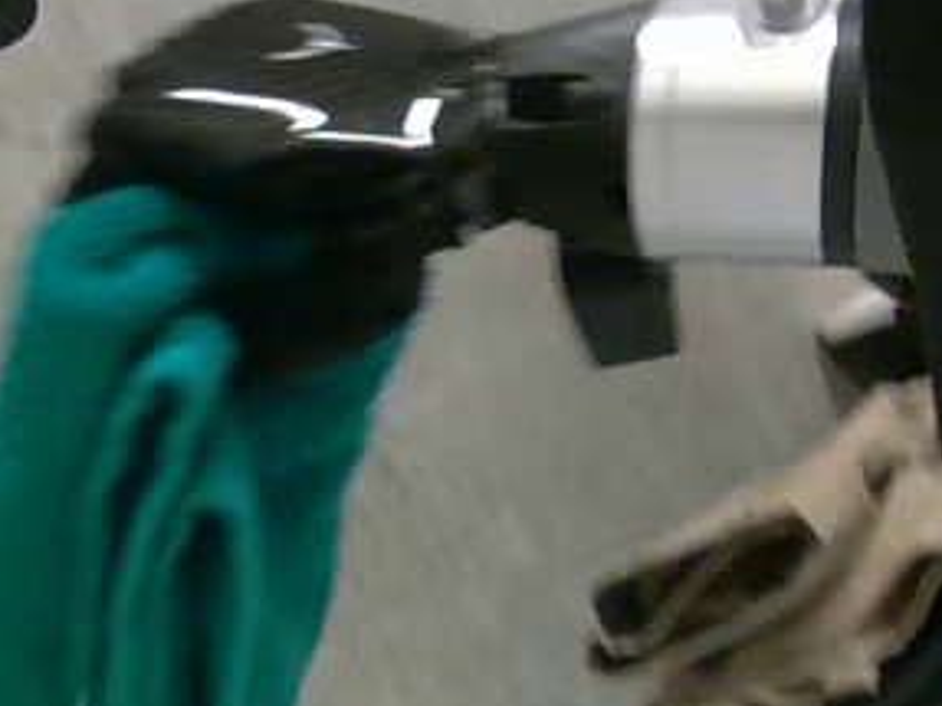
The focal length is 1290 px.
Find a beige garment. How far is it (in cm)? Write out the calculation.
Pixel: (763, 553)
Endpoints: (743, 490), (816, 595)
Size in pixels = √((816 − 743)² + (595 − 490)²) = 128 px
True size ≈ 6.2 cm
Distance from the camera = focal length × true size / size in pixels = 1290 × 6.2 / 128 = 62.5 cm
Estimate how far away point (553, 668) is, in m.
1.132
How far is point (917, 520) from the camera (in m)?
0.586
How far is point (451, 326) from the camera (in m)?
1.175
